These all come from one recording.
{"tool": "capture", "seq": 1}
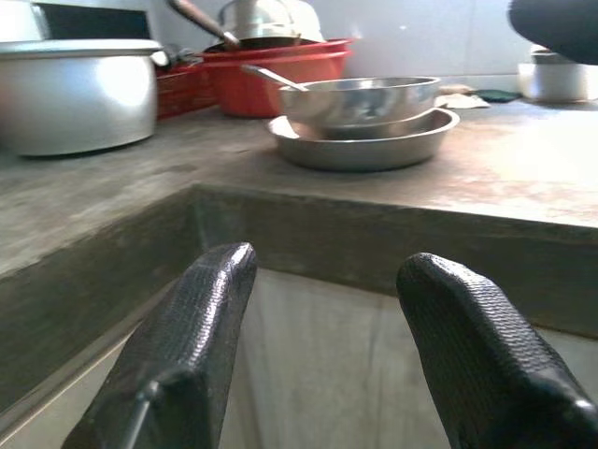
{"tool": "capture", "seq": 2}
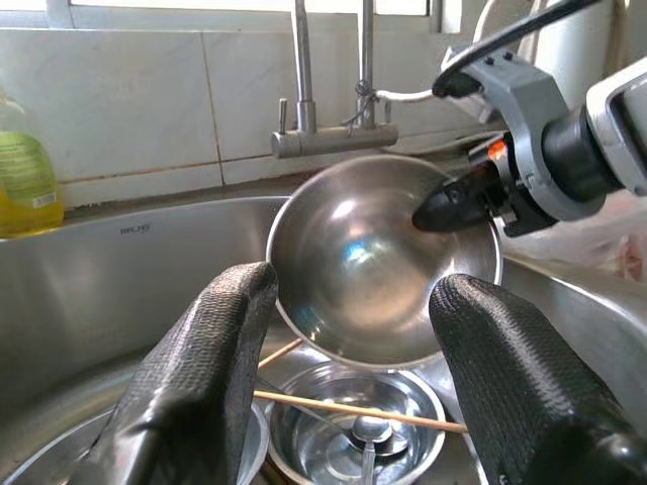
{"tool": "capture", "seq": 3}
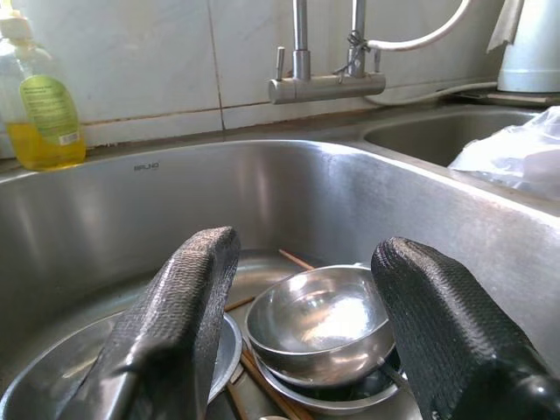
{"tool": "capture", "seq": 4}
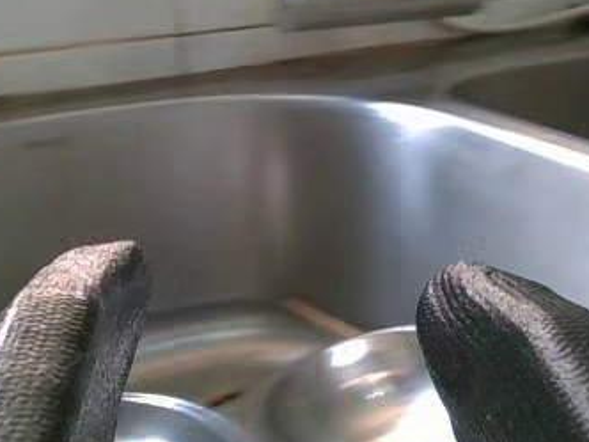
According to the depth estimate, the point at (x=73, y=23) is 51.0 centimetres from the camera.
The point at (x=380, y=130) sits 49.1 centimetres from the camera.
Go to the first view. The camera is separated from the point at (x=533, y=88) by 58.8 centimetres.
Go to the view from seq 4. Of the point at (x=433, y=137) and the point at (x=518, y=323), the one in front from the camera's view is the point at (x=518, y=323).
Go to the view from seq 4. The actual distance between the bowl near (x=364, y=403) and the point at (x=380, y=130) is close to 18.1 centimetres.
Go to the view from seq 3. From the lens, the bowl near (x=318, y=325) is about 35.5 centimetres away.
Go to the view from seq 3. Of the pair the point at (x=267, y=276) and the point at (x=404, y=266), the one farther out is the point at (x=267, y=276).
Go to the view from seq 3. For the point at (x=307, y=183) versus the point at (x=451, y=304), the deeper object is the point at (x=307, y=183).
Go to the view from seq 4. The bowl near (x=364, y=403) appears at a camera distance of 42.5 centimetres.
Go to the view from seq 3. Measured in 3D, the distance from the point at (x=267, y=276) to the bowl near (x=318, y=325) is 13.6 centimetres.
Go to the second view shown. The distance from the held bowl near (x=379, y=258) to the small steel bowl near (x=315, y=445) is 18.7 centimetres.
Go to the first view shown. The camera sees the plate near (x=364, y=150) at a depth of 30.6 centimetres.
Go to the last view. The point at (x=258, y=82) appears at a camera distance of 54.6 centimetres.
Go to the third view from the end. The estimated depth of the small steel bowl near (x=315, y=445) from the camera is 36.0 centimetres.
